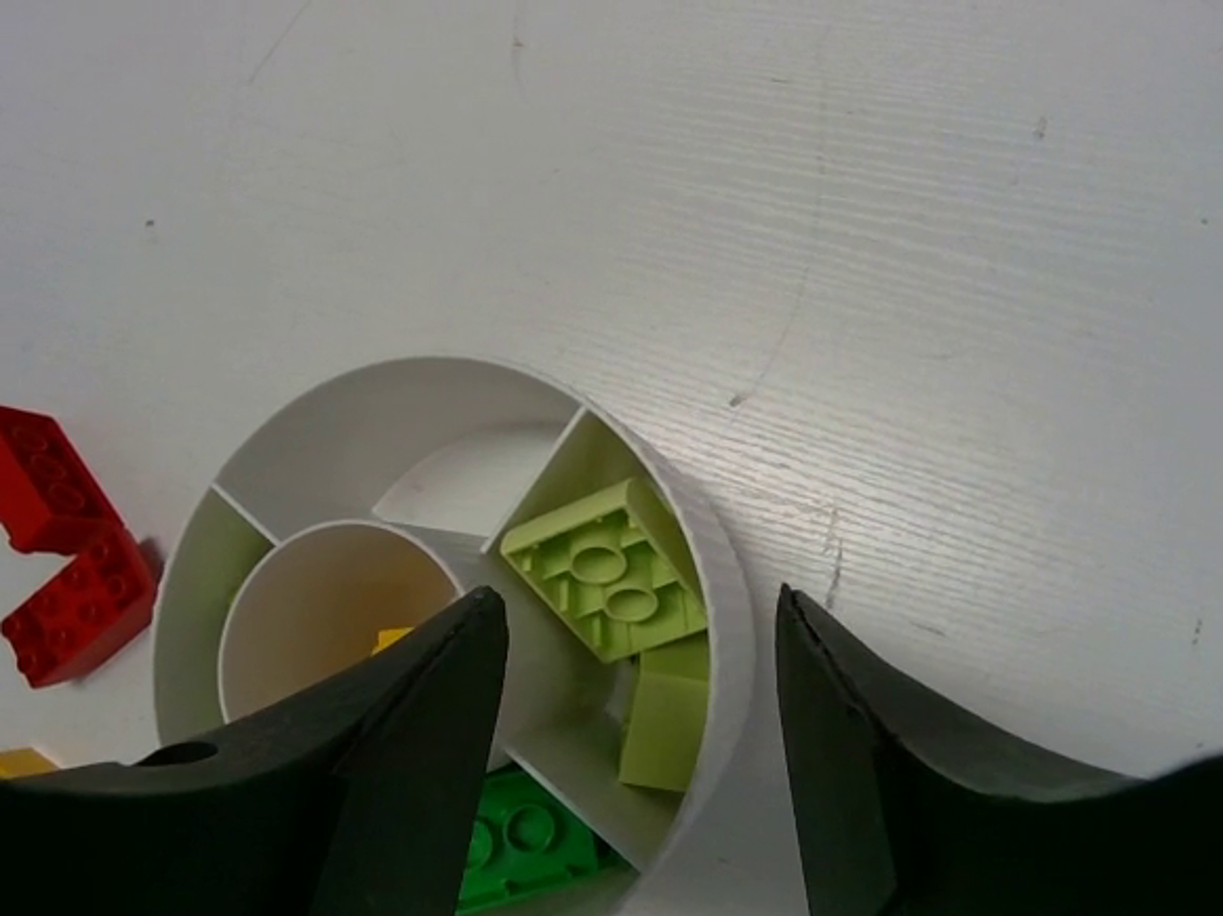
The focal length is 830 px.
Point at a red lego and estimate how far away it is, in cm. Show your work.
Position in the image: (95, 605)
Edges: (52, 578), (115, 651)
Apparent span = sqrt((115 - 52)**2 + (651 - 578)**2) = 96 px
Actual span ~ 3.6 cm
Distance = focal length * actual span / apparent span = 830 * 3.6 / 96 = 31.1 cm
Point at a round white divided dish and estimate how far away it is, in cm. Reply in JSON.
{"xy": [409, 472], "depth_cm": 27.9}
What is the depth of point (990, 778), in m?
0.069
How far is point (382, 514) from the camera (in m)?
0.282
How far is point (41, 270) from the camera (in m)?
0.357
